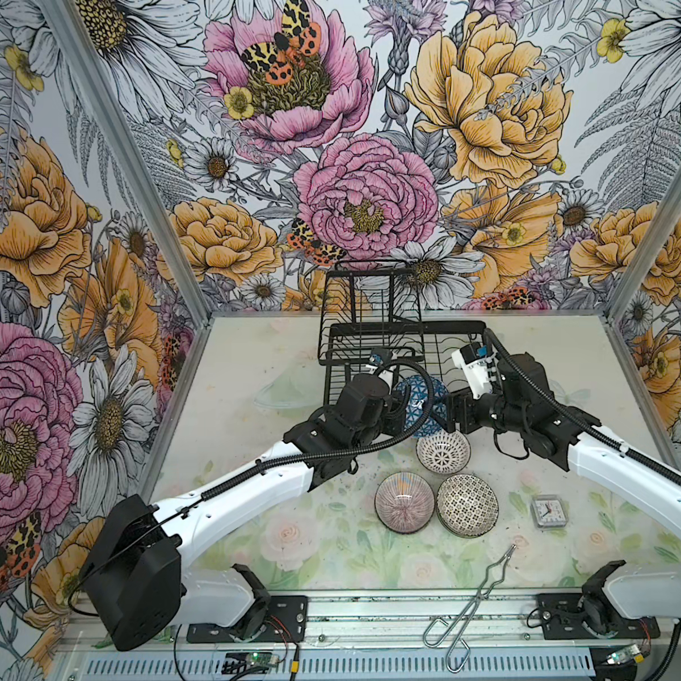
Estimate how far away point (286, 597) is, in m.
0.774
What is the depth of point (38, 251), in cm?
68.9
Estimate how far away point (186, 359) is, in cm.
119.9
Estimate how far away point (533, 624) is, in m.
0.751
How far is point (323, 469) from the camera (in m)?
0.578
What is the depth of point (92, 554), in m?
0.443
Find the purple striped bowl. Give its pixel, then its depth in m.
(404, 502), 0.867 m
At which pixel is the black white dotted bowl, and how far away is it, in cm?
(467, 506), 85.8 cm
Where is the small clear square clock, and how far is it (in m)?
(549, 512), 0.858 m
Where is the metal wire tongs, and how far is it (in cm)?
(454, 625), 75.0 cm
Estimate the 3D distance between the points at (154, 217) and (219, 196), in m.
0.157
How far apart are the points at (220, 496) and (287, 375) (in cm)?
64.7
